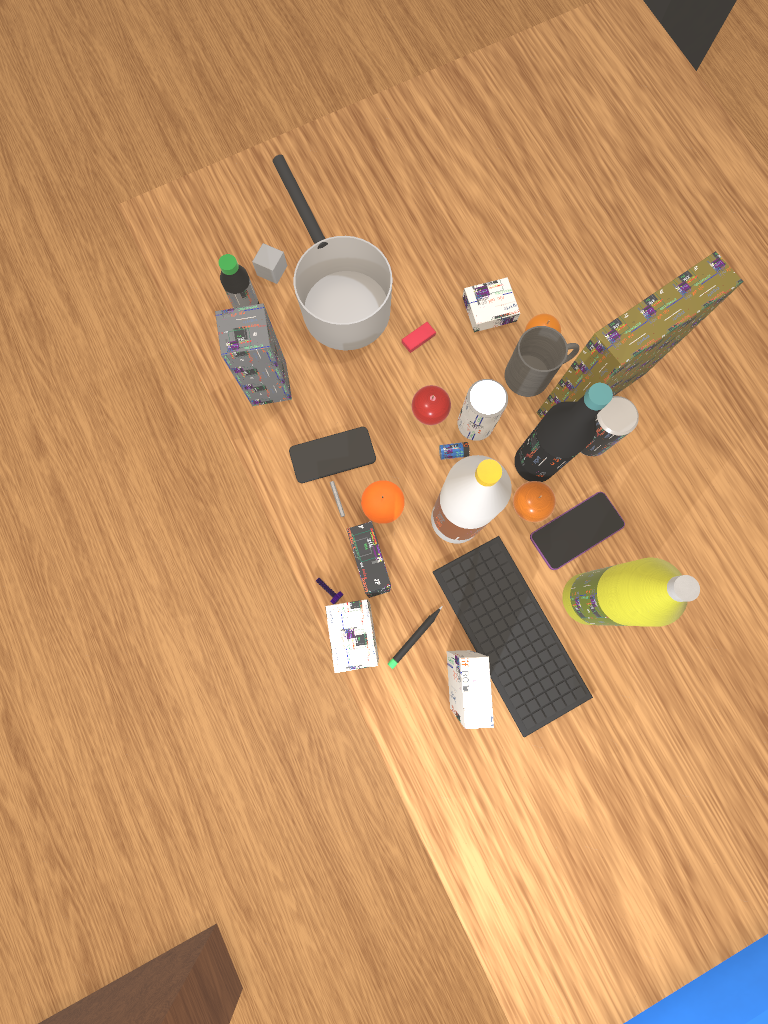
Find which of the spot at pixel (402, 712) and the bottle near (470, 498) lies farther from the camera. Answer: the spot at pixel (402, 712)
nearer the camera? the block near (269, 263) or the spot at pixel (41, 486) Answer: the block near (269, 263)
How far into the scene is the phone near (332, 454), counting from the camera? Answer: 97.7 cm
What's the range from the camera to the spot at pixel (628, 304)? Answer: 104.2 cm
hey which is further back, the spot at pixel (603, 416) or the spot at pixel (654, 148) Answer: the spot at pixel (654, 148)
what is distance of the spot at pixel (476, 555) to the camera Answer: 93.3 cm
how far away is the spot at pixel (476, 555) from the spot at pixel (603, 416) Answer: 30.1 cm
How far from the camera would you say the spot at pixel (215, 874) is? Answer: 158.6 cm
